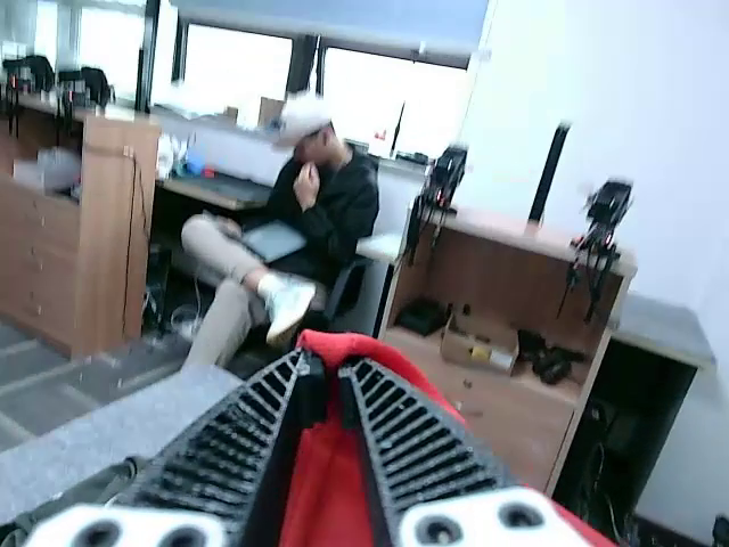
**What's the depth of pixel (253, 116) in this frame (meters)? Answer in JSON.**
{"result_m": 2.310}

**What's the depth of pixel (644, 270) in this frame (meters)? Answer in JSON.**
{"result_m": 1.622}

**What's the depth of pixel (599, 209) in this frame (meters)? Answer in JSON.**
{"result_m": 1.019}

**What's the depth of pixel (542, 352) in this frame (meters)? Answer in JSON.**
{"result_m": 1.289}

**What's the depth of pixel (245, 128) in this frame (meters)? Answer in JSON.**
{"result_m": 2.254}

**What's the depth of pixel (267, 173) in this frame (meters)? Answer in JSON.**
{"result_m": 2.248}

